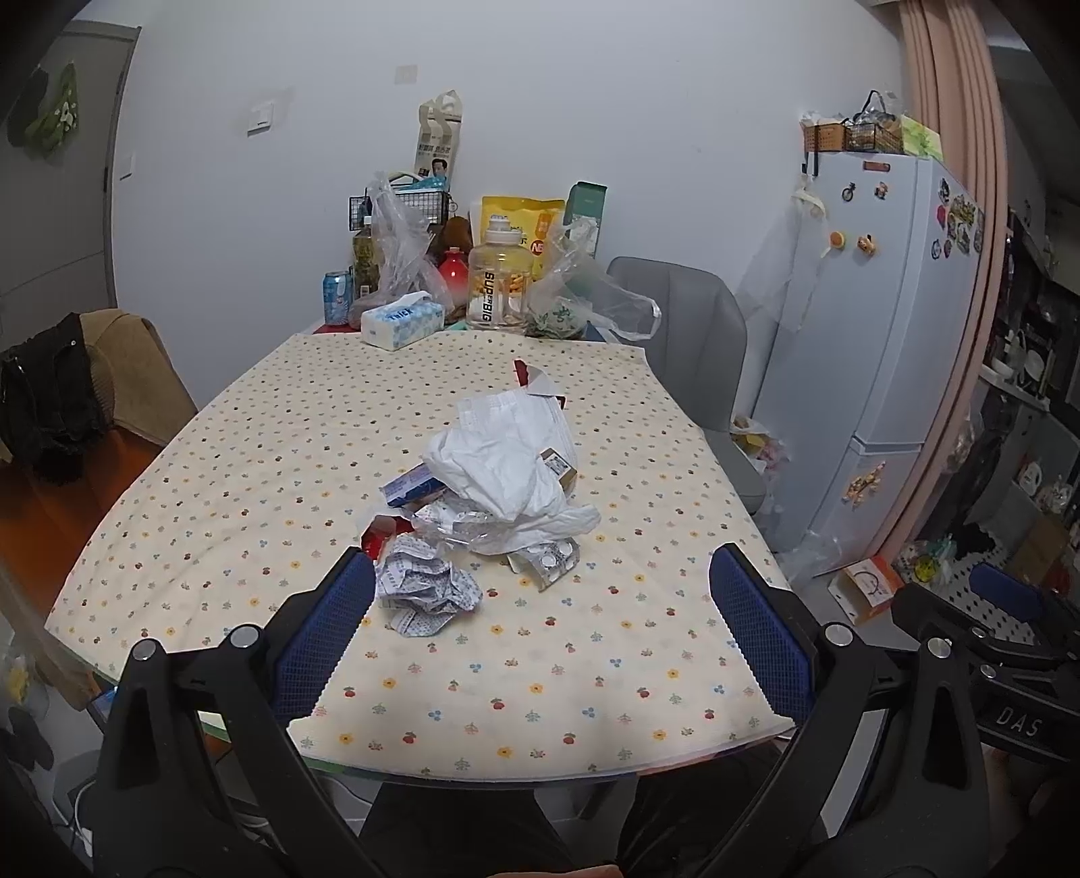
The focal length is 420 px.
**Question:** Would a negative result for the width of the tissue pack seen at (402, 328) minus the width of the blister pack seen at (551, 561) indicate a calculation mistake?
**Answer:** yes

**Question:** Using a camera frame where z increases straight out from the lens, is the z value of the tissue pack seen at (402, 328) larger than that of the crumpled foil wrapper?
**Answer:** yes

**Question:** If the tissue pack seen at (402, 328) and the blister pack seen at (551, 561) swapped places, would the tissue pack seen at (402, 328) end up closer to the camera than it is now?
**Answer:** yes

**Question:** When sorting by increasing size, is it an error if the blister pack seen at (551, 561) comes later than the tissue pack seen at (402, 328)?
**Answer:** yes

